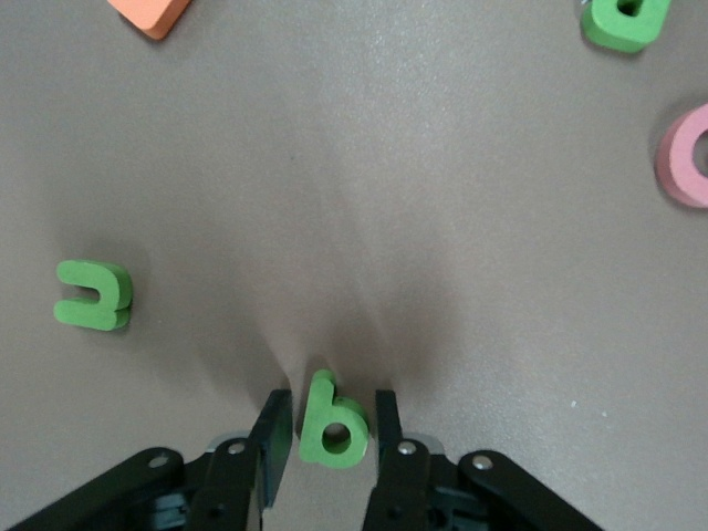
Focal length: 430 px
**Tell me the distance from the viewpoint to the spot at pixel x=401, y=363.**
It's about 15.6cm away.

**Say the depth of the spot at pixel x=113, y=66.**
About 15.0cm.

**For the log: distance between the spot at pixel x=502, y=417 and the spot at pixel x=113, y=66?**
roughly 18.8cm

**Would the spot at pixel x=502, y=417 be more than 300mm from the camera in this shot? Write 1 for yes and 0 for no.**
0

